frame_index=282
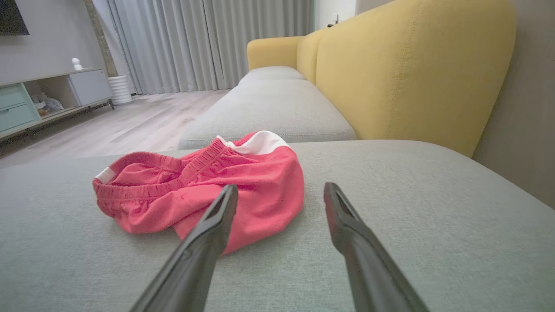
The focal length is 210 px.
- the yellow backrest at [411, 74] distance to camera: 0.505 metres
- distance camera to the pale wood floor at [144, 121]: 2.065 metres
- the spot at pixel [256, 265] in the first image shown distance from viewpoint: 0.195 metres
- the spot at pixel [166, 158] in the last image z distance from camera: 0.248 metres
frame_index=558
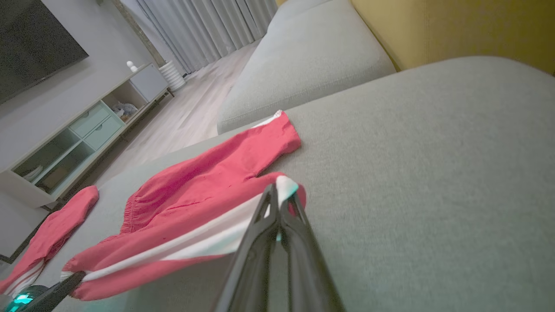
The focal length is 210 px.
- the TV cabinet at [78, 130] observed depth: 1.830 metres
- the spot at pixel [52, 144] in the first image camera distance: 1.652 metres
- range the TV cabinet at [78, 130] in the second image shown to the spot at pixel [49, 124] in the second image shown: 0.388 metres
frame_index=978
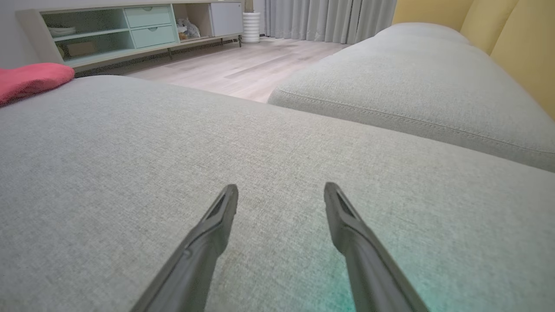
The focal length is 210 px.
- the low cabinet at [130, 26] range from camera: 1.642 metres
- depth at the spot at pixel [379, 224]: 0.119 metres
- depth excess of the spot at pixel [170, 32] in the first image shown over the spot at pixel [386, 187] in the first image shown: 2.818 metres
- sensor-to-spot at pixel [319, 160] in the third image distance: 0.168 metres
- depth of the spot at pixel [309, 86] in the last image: 0.443 metres
